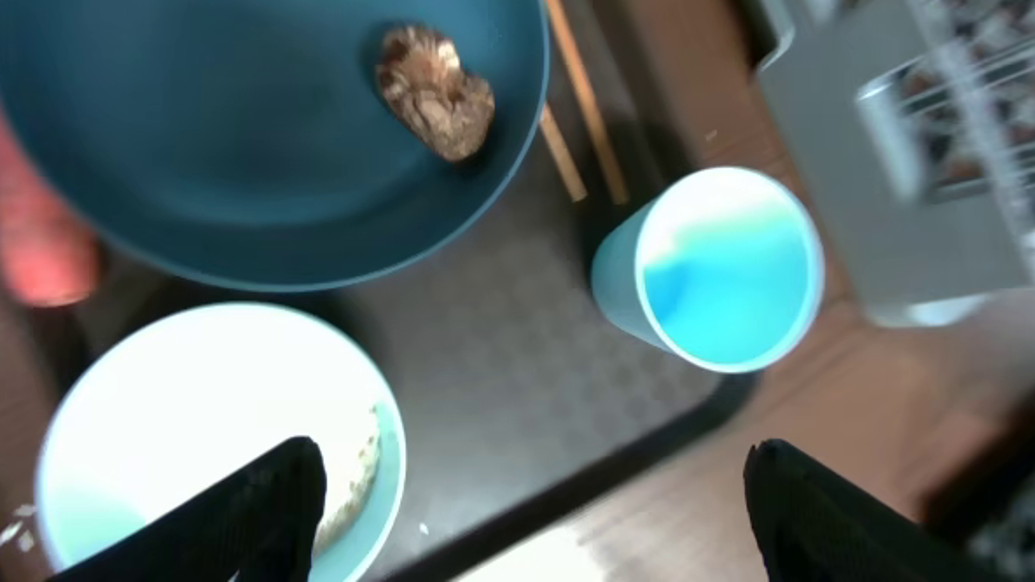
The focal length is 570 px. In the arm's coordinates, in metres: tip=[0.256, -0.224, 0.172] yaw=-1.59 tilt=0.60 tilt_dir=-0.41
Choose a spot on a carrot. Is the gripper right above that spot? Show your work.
Carrot: pixel (44, 250)
Where the gripper would land: (444, 375)
Gap right in the image ≈ -0.150 m
Gap up in the image ≈ 0.050 m
Image right, in the arm's axes = (cos(yaw), sin(yaw)) = (cos(-1.59), sin(-1.59)) = (-0.019, -1.000)
Image up, in the arm's axes = (-sin(yaw), cos(yaw)) = (1.000, -0.019)
Move = gap right * image right + gap up * image up = -0.150 * (-0.019, -1.000) + 0.050 * (1.000, -0.019) = (0.053, 0.149) m
Target = tip + move = (0.256, -0.224) + (0.053, 0.149) = (0.309, -0.075) m
Distance to move = sqrt(0.053^2 + 0.149^2) = 0.158 m
Lined up (within 0.02 m)? 0.158 >= 0.02, so no
